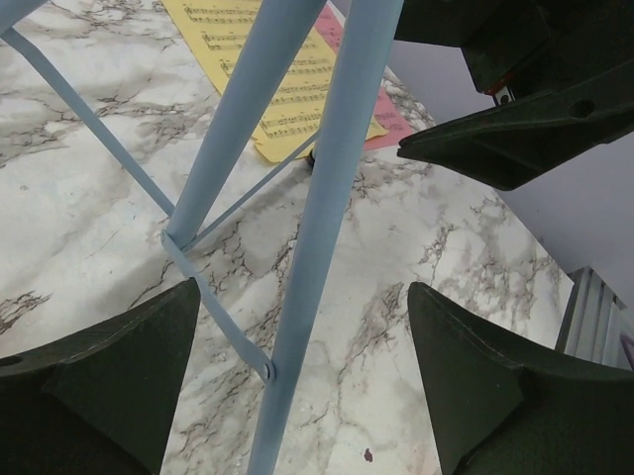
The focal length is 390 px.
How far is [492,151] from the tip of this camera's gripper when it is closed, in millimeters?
132

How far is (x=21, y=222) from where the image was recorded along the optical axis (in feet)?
0.84

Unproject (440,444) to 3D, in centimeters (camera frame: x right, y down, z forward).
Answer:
(3.5, 5.9, 11.3)

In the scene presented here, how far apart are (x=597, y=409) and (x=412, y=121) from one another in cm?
56.7

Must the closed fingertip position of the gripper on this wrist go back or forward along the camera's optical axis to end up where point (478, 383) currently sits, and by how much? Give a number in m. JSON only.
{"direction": "back", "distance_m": 0.064}

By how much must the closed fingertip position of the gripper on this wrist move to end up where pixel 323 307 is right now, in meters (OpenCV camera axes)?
(0.010, 0.039, 0.196)

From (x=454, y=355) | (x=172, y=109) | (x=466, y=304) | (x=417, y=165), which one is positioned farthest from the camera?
(x=417, y=165)

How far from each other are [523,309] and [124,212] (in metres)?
0.47

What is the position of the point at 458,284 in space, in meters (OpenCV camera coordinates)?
(0.162, 0.049, 0.454)

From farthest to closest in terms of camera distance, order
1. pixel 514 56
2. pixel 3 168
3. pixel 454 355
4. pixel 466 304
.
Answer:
1. pixel 466 304
2. pixel 3 168
3. pixel 514 56
4. pixel 454 355

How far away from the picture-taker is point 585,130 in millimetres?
183

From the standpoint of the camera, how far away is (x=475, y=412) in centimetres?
8.7

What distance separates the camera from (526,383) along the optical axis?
0.07m

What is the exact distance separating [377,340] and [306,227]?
0.843ft

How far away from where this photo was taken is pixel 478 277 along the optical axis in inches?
18.93

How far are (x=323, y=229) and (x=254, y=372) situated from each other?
0.650 feet

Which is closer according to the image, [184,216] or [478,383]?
[478,383]

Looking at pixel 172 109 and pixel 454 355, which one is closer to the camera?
pixel 454 355

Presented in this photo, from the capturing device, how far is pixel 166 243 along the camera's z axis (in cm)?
25.7

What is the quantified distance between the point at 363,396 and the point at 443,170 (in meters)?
0.35

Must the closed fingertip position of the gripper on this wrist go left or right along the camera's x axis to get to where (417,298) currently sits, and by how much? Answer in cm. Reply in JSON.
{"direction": "right", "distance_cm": 4.1}

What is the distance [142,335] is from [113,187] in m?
0.23

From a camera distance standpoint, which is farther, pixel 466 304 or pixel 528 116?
pixel 466 304

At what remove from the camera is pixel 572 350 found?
507 millimetres

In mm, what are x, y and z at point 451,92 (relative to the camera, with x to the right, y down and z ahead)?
(206, -236, 607)

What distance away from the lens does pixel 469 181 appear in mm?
573

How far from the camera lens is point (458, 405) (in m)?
0.10
